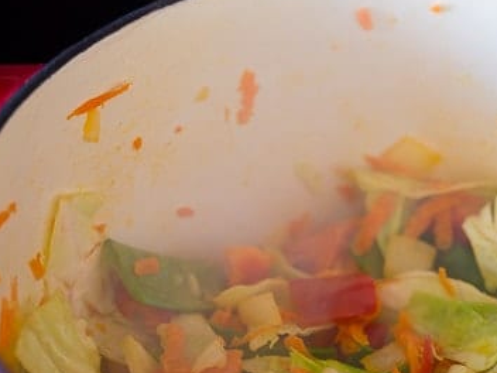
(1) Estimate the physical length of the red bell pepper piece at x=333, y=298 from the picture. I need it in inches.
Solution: 1
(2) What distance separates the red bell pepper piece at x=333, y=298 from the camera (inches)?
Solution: 19
